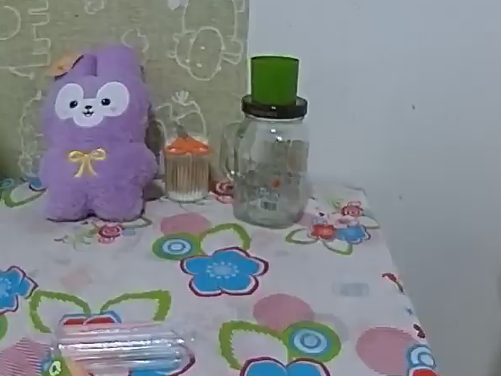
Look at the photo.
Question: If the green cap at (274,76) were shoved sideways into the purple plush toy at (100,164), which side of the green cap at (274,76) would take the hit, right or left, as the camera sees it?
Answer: Left

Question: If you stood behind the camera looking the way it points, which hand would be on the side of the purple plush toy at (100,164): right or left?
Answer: Left

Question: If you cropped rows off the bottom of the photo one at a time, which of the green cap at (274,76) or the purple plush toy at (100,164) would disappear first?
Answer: The purple plush toy

